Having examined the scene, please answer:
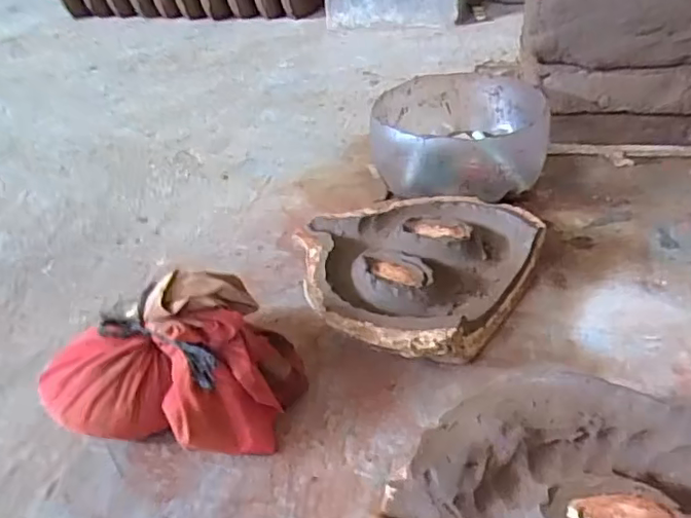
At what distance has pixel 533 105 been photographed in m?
0.889

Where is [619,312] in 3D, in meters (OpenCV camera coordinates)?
(0.291, 0.057, 0.653)

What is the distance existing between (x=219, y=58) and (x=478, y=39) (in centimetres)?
63.1

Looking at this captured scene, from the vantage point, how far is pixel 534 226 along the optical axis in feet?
2.237

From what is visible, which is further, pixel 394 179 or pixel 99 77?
pixel 99 77

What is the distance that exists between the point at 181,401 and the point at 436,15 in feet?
4.336

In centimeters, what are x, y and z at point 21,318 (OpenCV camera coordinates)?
(-38.5, 7.0, 73.0)

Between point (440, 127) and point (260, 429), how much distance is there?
58.4 centimetres

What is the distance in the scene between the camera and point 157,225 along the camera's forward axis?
869 millimetres

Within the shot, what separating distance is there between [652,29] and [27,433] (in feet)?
2.837

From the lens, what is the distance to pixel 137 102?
50.57 inches

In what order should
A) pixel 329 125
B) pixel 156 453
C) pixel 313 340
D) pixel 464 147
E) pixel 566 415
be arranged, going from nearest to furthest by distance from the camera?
pixel 566 415
pixel 156 453
pixel 313 340
pixel 464 147
pixel 329 125

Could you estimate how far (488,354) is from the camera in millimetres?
619

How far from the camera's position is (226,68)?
1.452 m

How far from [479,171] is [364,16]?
1.014 meters

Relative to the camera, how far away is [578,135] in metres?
0.917

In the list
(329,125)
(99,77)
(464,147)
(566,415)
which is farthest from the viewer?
(99,77)

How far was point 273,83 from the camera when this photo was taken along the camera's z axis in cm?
130.9

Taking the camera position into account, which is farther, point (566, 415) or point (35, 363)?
point (35, 363)

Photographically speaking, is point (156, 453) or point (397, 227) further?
point (397, 227)

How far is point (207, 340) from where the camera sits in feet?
1.753

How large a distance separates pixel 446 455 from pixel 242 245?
17.85 inches

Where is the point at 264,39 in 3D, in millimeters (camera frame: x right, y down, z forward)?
(-208, -567, 1587)
